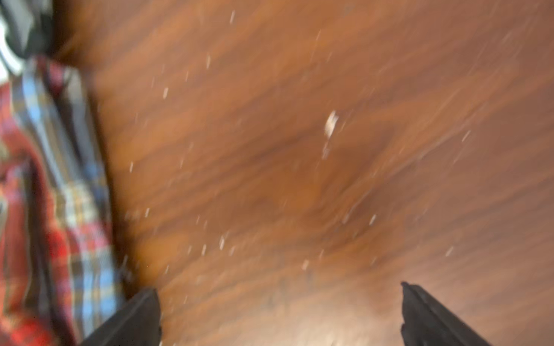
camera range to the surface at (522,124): 5.7 inches.
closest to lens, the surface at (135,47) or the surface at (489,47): The surface at (489,47).
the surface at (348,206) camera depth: 6.1 inches.
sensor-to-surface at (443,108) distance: 6.0 inches.
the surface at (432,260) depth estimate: 5.8 inches.
